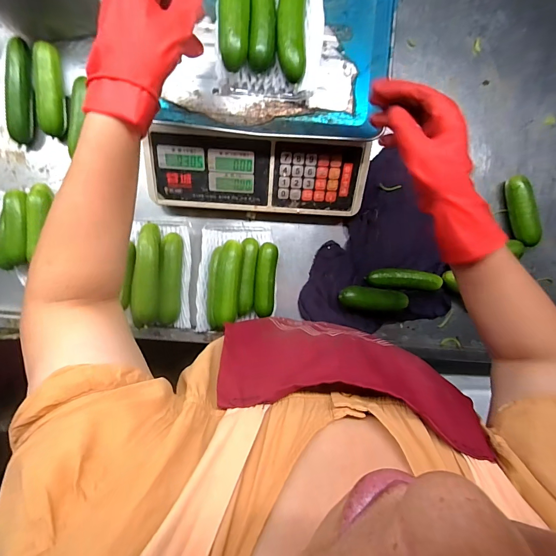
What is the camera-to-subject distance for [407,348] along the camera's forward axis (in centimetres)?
55.4

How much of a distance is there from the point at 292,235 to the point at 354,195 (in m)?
0.116

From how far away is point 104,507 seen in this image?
172mm

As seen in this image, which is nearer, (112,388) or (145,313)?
(112,388)

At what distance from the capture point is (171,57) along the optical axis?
271 mm

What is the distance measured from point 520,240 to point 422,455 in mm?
459

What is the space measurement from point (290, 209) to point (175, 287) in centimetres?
21.0

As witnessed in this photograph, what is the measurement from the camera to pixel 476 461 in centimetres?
22.5

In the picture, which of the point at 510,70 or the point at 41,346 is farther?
the point at 510,70

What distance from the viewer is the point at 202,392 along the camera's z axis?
25.1 cm

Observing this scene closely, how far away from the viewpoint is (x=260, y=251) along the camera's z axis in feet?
1.617

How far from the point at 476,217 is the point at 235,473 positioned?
1.015 ft

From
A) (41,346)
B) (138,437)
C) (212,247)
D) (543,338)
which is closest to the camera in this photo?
(138,437)

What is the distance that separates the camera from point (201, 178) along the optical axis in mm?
474

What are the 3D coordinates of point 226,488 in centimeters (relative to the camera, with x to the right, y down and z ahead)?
(-3.1, 12.7, 19.6)

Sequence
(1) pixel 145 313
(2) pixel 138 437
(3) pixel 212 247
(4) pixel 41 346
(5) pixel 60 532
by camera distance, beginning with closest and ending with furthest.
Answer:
1. (5) pixel 60 532
2. (2) pixel 138 437
3. (4) pixel 41 346
4. (1) pixel 145 313
5. (3) pixel 212 247

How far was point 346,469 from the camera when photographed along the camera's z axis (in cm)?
21.2

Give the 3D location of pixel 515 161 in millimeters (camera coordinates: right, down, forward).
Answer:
(387, -189, 530)

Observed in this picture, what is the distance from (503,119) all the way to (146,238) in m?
0.595

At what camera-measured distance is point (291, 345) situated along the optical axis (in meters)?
0.320

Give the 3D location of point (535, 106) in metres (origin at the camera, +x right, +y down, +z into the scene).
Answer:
(0.424, -0.281, 0.535)

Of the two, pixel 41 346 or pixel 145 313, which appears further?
pixel 145 313

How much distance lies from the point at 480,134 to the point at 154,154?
1.712ft
